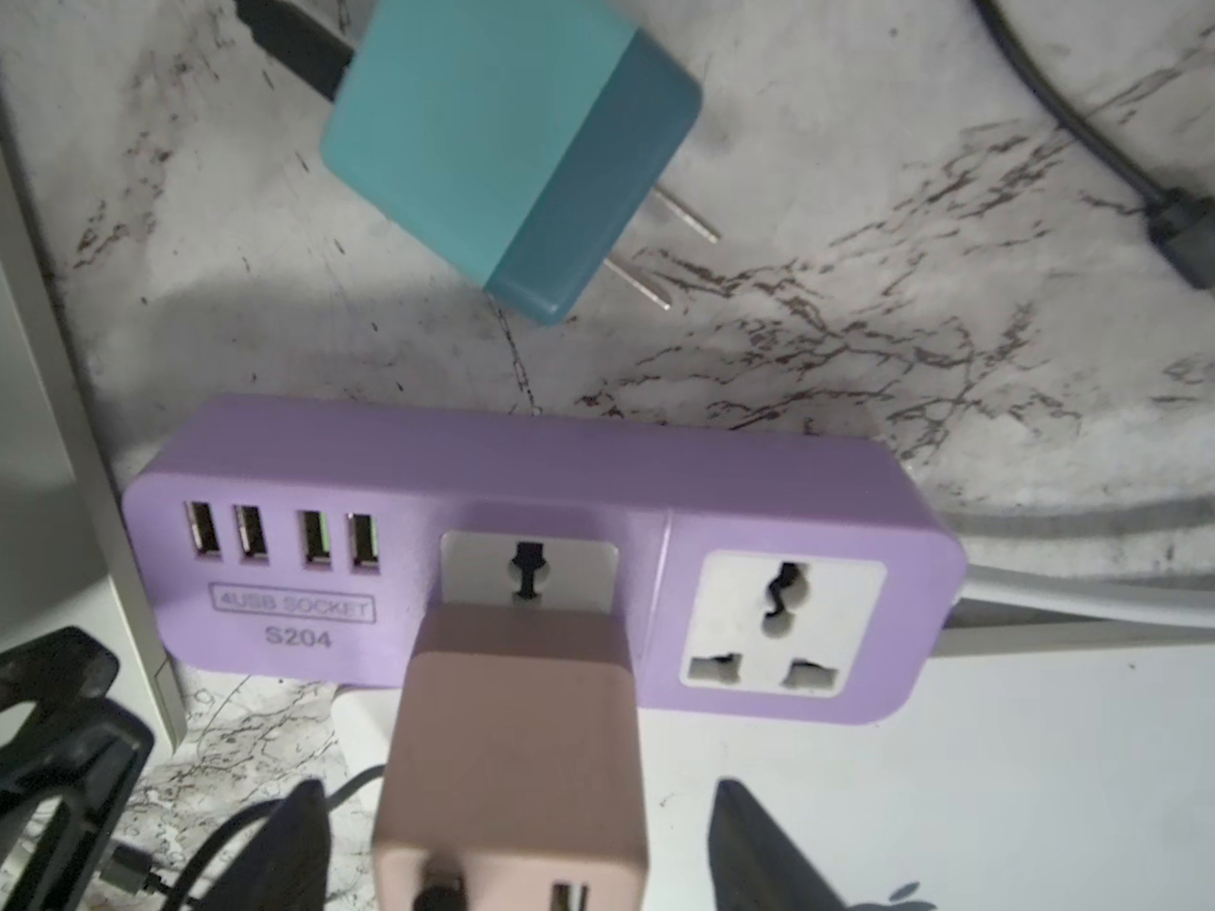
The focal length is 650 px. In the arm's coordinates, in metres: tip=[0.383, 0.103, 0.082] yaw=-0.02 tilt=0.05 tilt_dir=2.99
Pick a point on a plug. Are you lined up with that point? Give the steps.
Plug: pixel (510, 801)
Spot straight below the gripper: (528, 828)
Error right in the picture ≈ -0.003 m
Error up in the picture ≈ 0.003 m
Picture right, in the arm's axes = (cos(yaw), sin(yaw)) = (cos(-0.02), sin(-0.02)) = (1.000, -0.020)
Picture up, in the arm's axes = (-sin(yaw), cos(yaw)) = (0.020, 1.000)
Move = error right * picture right + error up * picture up = -0.003 * (1.000, -0.020) + 0.003 * (0.020, 1.000) = (-0.003, 0.003) m
New position = tip + move = (0.383, 0.103) + (-0.003, 0.003) = (0.380, 0.106) m
Distance to move = sqrt((-0.003)^2 + 0.003^2) = 0.004 m
Lined up (within 0.02 m)? 0.004 < 0.02, so yes
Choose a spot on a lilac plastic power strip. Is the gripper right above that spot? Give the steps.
Lilac plastic power strip: pixel (671, 492)
Spot straight below the gripper: (528, 828)
Error right in the picture ≈ 0.024 m
Error up in the picture ≈ 0.030 m
Picture right, in the arm's axes = (cos(yaw), sin(yaw)) = (cos(-0.02), sin(-0.02)) = (1.000, -0.020)
Picture up, in the arm's axes = (-sin(yaw), cos(yaw)) = (0.020, 1.000)
Move = error right * picture right + error up * picture up = 0.024 * (1.000, -0.020) + 0.030 * (0.020, 1.000) = (0.025, 0.030) m
New position = tip + move = (0.383, 0.103) + (0.025, 0.030) = (0.408, 0.133) m
Distance to move = sqrt(0.025^2 + 0.030^2) = 0.039 m
Lined up (within 0.02 m)? 0.039 >= 0.02, so no
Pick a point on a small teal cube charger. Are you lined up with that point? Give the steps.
Small teal cube charger: pixel (510, 122)
Spot straight below the gripper: (528, 828)
Error right in the picture ≈ -0.006 m
Error up in the picture ≈ 0.087 m
Picture right, in the arm's axes = (cos(yaw), sin(yaw)) = (cos(-0.02), sin(-0.02)) = (1.000, -0.020)
Picture up, in the arm's axes = (-sin(yaw), cos(yaw)) = (0.020, 1.000)
Move = error right * picture right + error up * picture up = -0.006 * (1.000, -0.020) + 0.087 * (0.020, 1.000) = (-0.004, 0.087) m
New position = tip + move = (0.383, 0.103) + (-0.004, 0.087) = (0.379, 0.190) m
Distance to move = sqrt((-0.004)^2 + 0.087^2) = 0.087 m
Lined up (within 0.02 m)? 0.087 >= 0.02, so no
